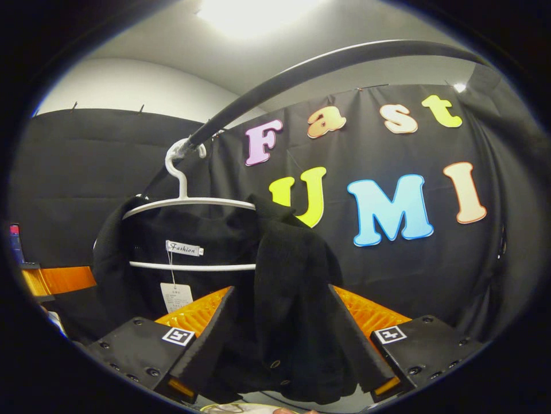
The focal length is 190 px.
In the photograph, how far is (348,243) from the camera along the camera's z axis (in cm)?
72.4

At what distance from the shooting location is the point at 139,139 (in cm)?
112.7

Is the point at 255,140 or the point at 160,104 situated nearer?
the point at 255,140

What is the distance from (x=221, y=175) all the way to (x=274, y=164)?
15.54 inches

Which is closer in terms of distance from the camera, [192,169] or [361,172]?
[361,172]

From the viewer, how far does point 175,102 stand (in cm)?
186.0

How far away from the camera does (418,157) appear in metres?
0.62

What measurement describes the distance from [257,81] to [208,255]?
121.74 inches

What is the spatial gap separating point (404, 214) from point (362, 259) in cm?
28.3

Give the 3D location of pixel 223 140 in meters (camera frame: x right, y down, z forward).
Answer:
(-0.396, -0.571, 1.268)

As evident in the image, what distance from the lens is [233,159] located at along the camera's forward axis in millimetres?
1205

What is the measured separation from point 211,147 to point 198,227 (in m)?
1.26

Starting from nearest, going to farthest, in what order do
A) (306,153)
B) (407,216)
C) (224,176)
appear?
1. (407,216)
2. (306,153)
3. (224,176)

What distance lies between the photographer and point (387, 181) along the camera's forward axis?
0.69 metres

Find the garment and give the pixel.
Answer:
[292,275]

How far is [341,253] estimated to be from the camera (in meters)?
0.73

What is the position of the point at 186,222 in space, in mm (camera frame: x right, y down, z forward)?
(-130, 25, 242)

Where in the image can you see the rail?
(315, 62)

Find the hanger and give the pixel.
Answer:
(188, 201)

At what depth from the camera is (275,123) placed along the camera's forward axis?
3.468ft
